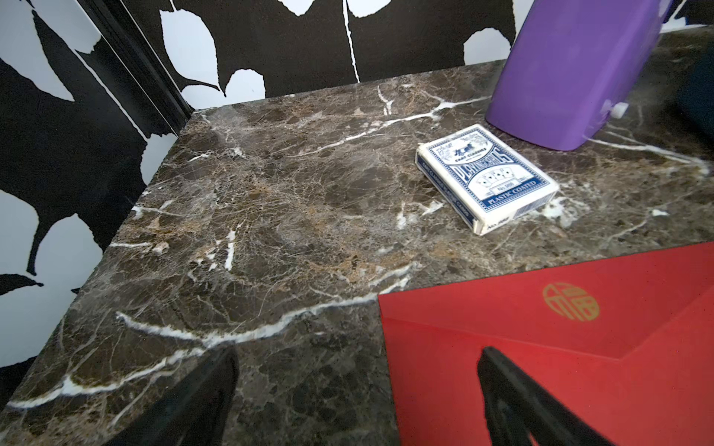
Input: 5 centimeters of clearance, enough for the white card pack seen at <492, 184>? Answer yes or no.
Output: No.
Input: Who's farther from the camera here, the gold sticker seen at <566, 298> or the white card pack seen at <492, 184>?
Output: The white card pack is farther.
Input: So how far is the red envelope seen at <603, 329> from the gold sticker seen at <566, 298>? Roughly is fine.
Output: roughly 2 centimeters
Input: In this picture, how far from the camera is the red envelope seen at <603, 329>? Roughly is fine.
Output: I'd estimate 14 centimeters.
